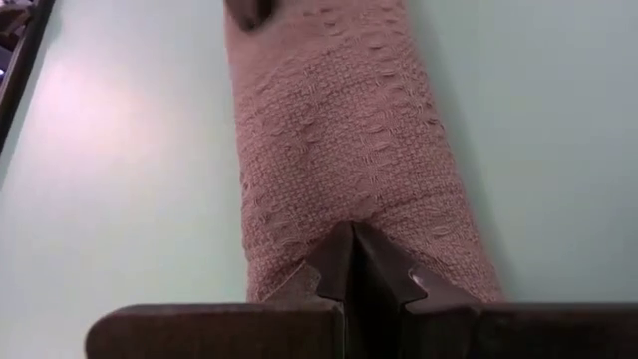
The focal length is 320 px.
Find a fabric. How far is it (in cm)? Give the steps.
Location: (346, 160)
Endpoints: (240, 162), (448, 145)
Span in the image = sqrt((448 - 240)^2 + (162 - 145)^2) = 209 px
True span: about 7.1 cm
Distance from the camera = focal length * true span / span in the image = 320 * 7.1 / 209 = 10.9 cm
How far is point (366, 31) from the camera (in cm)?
11.6
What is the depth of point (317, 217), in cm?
10.2
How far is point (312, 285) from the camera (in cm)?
6.4
